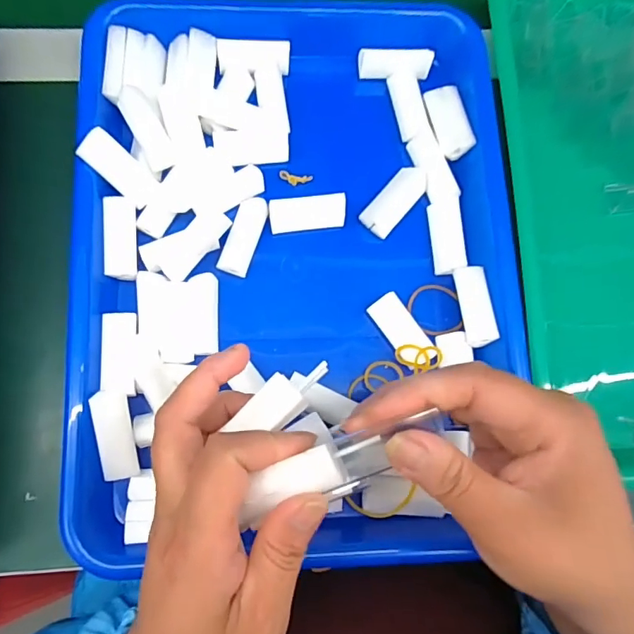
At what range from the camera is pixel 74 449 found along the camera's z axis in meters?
0.226

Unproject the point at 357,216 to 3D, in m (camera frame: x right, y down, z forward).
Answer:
(0.025, -0.062, 0.302)

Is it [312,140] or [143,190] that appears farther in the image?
[312,140]

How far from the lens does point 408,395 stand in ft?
0.584

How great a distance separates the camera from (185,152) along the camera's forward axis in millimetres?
287

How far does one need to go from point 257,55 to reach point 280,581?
0.302 meters

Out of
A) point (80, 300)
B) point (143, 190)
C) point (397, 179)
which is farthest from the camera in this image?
point (397, 179)

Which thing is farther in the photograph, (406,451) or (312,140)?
(312,140)

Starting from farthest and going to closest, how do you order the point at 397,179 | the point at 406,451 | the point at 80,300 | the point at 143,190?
the point at 397,179 > the point at 143,190 > the point at 80,300 > the point at 406,451

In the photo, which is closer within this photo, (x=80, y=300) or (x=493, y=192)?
(x=80, y=300)

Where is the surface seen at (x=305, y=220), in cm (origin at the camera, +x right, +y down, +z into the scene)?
(-0.8, -5.9, 29.3)

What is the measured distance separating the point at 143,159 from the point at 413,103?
0.174 m

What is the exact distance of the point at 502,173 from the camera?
0.973ft

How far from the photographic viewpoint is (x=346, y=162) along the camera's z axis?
312mm

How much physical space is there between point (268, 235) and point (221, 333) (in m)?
0.067

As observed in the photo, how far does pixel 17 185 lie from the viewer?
0.946 ft

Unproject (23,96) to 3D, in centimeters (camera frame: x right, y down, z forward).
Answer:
(-18.3, -13.7, 29.0)

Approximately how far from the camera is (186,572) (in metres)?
0.154

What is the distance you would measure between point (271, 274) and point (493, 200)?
0.138m

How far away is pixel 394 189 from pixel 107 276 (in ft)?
0.600

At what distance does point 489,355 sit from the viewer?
282 millimetres

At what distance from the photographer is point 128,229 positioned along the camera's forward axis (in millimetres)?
271

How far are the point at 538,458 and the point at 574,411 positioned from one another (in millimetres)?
21
